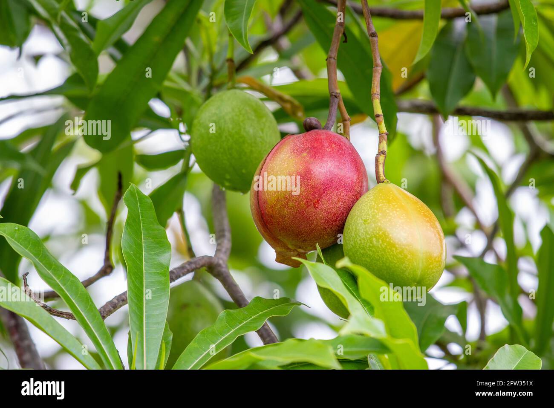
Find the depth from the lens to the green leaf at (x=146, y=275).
55.5 centimetres
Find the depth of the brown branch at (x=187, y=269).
60.3 centimetres
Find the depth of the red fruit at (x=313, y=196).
53.2 centimetres
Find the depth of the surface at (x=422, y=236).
50.8 centimetres
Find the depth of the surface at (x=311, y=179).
53.3 centimetres
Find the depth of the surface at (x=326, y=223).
53.8 centimetres
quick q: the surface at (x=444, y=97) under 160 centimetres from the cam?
yes
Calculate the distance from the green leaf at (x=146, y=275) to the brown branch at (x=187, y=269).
5.3 centimetres
